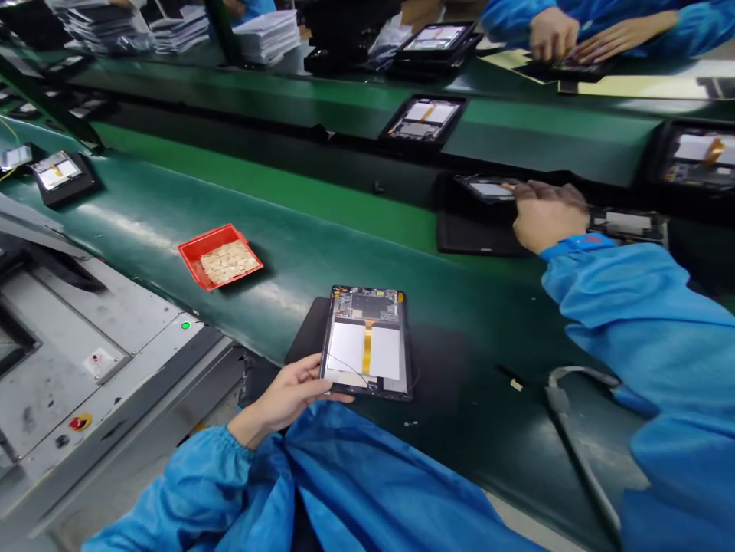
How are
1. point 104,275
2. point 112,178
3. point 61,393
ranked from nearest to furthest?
point 61,393 → point 104,275 → point 112,178

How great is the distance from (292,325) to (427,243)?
1.063 feet

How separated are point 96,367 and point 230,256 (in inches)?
15.66

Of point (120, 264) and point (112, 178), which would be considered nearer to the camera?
point (120, 264)

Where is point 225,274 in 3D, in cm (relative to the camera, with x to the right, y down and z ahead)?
(-28.0, -0.5, 43.0)

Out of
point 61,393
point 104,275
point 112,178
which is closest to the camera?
point 61,393

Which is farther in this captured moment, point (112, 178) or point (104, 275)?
point (112, 178)

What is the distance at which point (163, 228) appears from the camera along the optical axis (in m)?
0.481

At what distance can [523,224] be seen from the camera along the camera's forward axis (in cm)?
41.5

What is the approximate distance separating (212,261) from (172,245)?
134 mm

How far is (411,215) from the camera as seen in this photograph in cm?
53.5

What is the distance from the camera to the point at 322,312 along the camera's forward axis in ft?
1.302

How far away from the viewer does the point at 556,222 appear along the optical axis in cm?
39.5

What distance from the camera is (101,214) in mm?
484

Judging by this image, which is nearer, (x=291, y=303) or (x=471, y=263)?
(x=291, y=303)

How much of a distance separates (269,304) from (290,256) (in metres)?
0.134

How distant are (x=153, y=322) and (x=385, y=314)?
0.487 meters

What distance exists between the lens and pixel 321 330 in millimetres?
378

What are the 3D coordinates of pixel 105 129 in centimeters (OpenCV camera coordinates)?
(-88.3, -67.4, 61.8)

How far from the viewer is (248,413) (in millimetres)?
279

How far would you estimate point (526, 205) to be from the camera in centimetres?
40.8

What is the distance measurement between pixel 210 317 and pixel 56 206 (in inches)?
26.87

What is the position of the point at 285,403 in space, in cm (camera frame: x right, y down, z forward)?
(-10.1, 21.2, 29.1)
